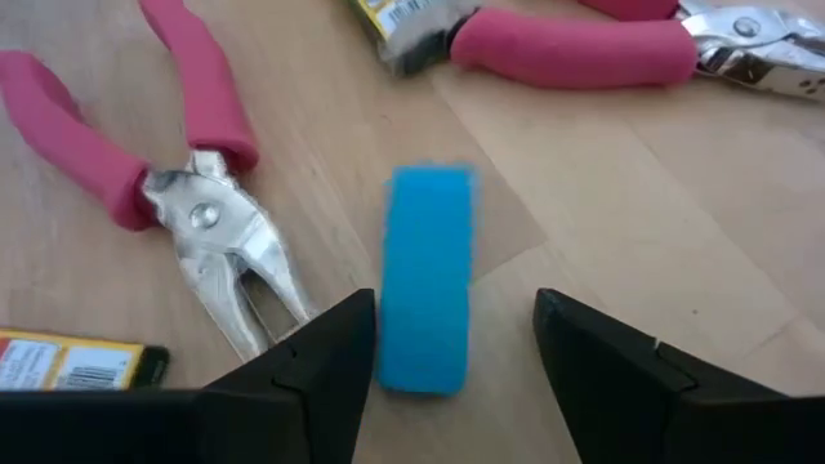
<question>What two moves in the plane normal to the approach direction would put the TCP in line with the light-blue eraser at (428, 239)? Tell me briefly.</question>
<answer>7 mm to the left and 16 mm up.</answer>
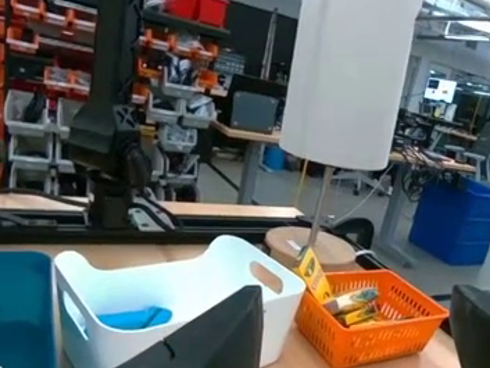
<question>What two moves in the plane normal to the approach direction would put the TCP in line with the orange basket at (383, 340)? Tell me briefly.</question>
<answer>61 mm to the right and 218 mm down.</answer>
